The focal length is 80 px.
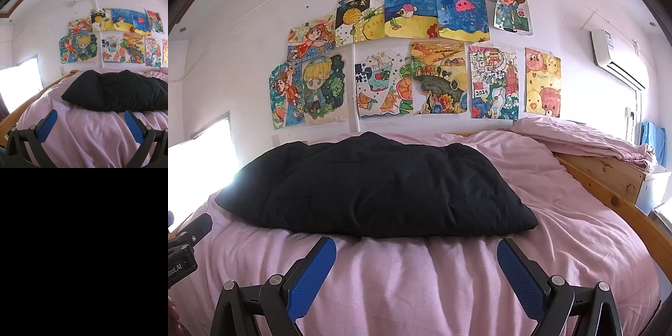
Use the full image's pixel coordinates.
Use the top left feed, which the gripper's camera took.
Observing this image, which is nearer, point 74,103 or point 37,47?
point 74,103

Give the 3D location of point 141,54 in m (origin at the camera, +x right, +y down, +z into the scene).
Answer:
(0.682, -0.369, 0.708)

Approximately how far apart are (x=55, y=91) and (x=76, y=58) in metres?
0.724

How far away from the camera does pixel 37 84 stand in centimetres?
135.1

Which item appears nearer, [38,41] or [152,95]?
[152,95]

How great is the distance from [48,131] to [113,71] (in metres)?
0.727

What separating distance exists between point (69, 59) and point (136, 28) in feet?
3.112

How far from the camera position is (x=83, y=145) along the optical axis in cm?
13.9

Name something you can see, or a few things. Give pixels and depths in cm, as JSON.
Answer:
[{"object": "black garment", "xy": [122, 91], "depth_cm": 23.1}, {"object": "bed", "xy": [89, 135], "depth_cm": 15.8}]

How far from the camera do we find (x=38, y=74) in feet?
4.114

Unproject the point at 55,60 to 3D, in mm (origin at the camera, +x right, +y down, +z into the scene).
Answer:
(-429, -348, 1074)

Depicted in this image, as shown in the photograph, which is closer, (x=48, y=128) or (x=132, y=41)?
(x=48, y=128)

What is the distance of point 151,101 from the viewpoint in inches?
7.22

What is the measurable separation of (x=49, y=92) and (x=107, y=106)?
0.253 m

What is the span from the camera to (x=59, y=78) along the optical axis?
115.3cm

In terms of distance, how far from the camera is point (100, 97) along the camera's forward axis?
0.245m

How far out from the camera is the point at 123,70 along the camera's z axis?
854 mm

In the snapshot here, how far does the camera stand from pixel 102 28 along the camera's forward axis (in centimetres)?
72.9
